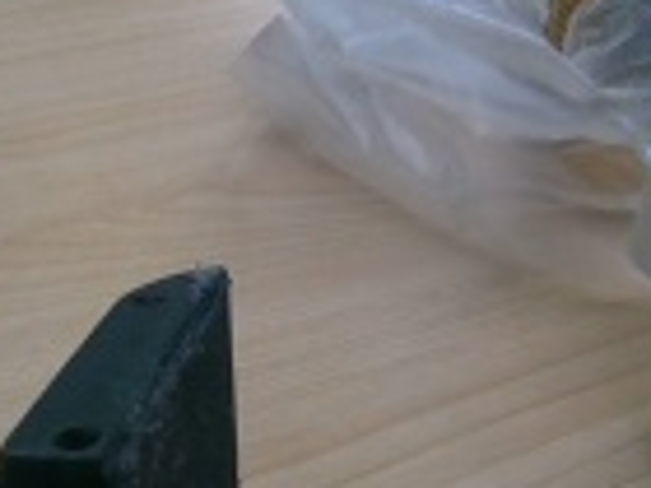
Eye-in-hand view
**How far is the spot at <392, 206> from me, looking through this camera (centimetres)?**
30.7 centimetres

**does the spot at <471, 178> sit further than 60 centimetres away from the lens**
no

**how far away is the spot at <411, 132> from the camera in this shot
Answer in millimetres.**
258 millimetres

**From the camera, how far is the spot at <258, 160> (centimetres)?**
32.5 centimetres

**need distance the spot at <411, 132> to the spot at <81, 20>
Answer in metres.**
0.184 metres

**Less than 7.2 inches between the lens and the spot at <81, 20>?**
no

